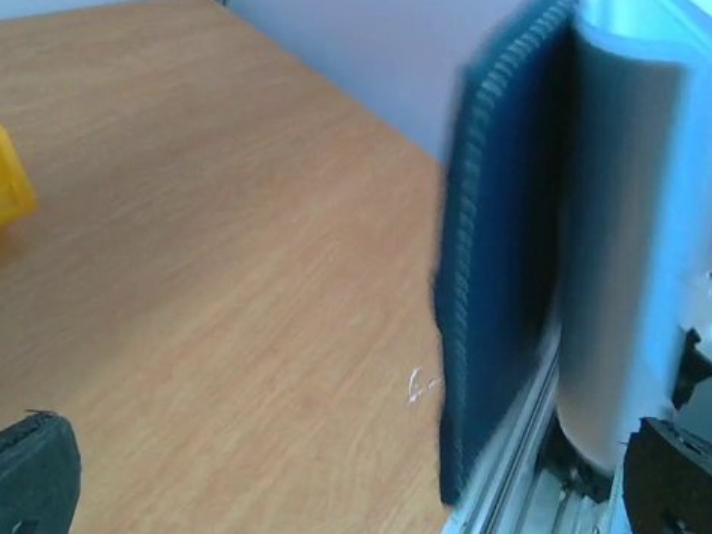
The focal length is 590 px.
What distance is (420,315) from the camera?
60.5cm

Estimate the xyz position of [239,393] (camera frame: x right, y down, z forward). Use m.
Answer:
(-0.092, 0.099, 0.462)

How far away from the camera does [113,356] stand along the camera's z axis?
0.441 metres

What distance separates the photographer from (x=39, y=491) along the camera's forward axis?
0.084 metres

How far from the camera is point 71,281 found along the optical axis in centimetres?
46.8

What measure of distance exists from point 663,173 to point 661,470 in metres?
0.043

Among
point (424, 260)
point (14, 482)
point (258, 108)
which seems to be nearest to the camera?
point (14, 482)

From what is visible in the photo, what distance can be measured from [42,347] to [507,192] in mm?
422

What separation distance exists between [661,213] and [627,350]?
0.029 metres

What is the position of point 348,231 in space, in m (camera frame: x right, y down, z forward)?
(-0.008, -0.039, 0.649)

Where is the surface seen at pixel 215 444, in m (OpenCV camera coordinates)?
(-0.102, 0.128, 0.427)

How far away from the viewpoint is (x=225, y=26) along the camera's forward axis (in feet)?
2.802

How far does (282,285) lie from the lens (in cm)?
55.6

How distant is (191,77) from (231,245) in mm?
287

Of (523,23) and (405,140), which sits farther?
(405,140)

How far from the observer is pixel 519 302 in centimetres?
11.3

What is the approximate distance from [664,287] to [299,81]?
0.793 m

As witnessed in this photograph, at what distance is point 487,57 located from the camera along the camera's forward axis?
80 mm

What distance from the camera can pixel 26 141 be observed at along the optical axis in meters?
0.547

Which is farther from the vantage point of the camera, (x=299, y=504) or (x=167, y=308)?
(x=167, y=308)

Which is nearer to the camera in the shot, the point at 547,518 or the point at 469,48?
the point at 547,518

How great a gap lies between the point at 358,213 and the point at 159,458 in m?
0.363

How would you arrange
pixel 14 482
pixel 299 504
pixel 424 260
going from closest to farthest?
pixel 14 482 → pixel 299 504 → pixel 424 260
